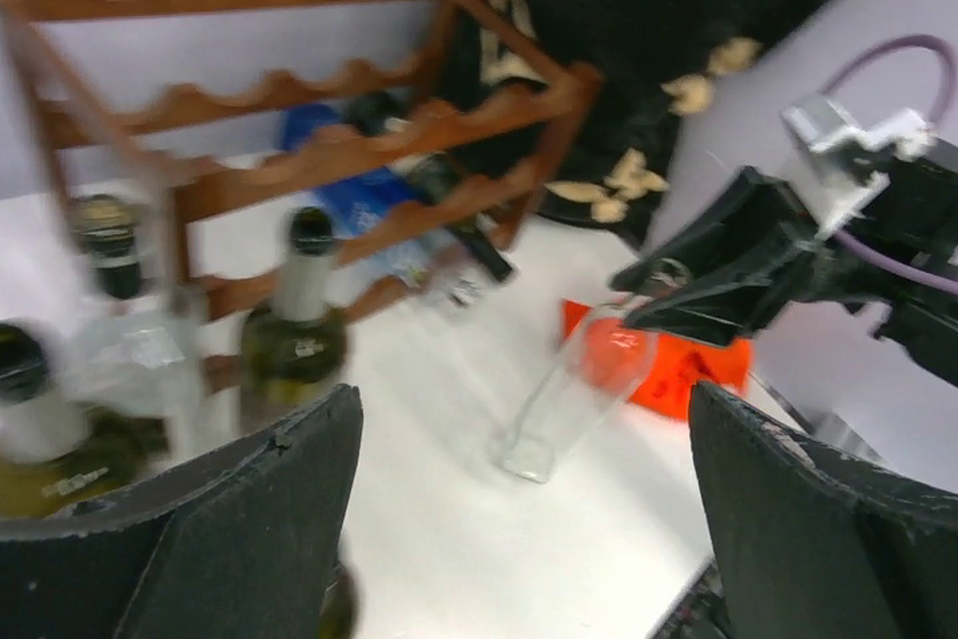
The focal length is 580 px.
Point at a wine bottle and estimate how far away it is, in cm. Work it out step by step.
Pixel: (292, 333)
Edge pixels: (245, 320), (345, 320)
Apparent size = 345 - 245 = 100 px
Real size: about 5.9 cm
Depth = focal length * real size / apparent size = 580 * 5.9 / 100 = 34.2 cm
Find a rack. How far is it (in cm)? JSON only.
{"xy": [194, 187], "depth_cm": 32.2}
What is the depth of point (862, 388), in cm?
78.9
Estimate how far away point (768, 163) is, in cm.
75.4
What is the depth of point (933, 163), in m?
0.336
